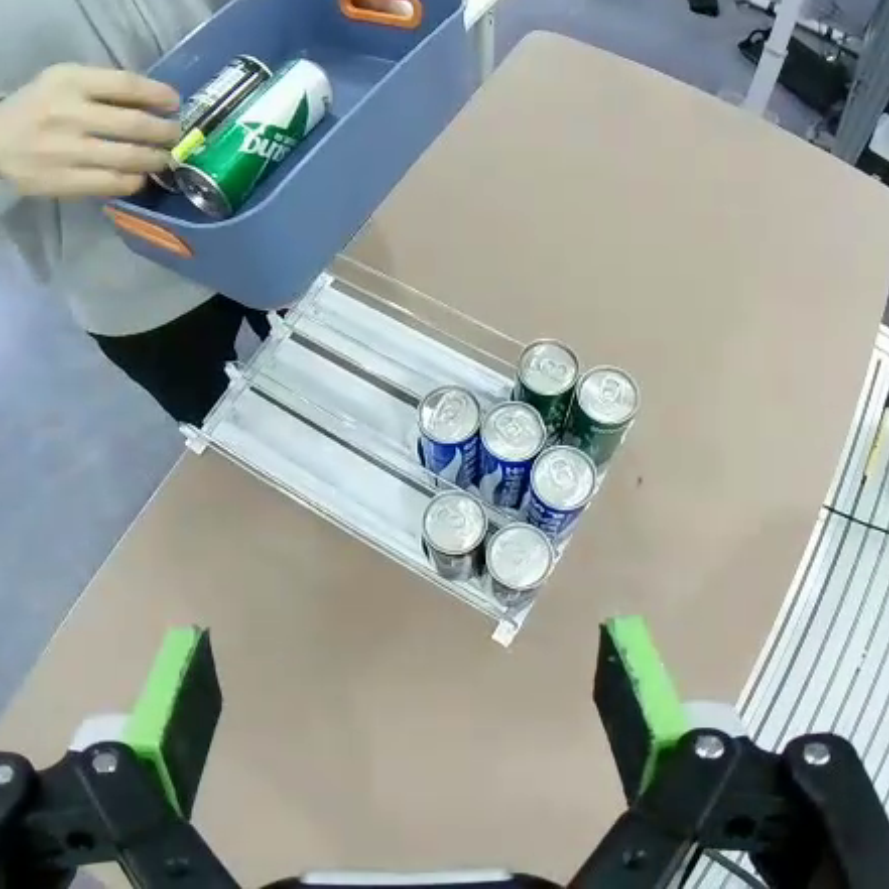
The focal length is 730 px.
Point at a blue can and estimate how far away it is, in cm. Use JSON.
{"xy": [515, 436], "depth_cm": 56.3}
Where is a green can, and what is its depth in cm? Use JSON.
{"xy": [250, 144], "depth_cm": 48.3}
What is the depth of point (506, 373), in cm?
73.6
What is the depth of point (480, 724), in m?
0.605
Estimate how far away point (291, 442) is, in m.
0.721
